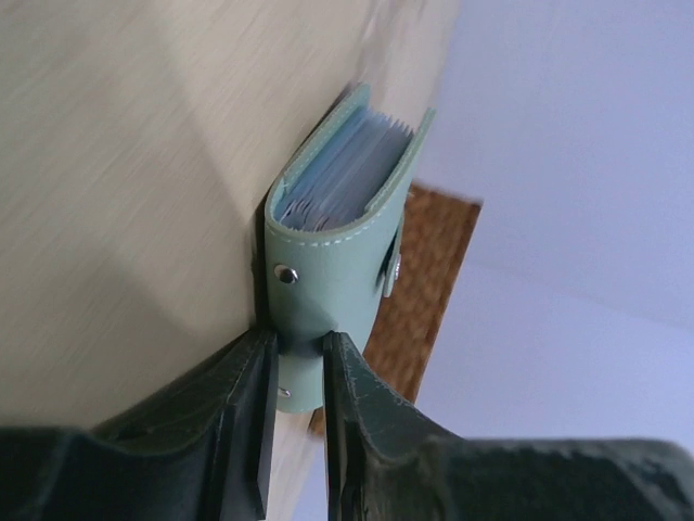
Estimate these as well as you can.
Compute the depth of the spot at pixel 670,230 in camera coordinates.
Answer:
About 57.8 centimeters
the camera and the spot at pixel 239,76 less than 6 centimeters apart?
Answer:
No
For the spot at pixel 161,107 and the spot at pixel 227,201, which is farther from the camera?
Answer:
The spot at pixel 227,201
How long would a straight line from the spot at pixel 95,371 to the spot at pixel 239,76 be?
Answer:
About 5.6 centimeters
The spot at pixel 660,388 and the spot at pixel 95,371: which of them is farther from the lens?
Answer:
The spot at pixel 660,388
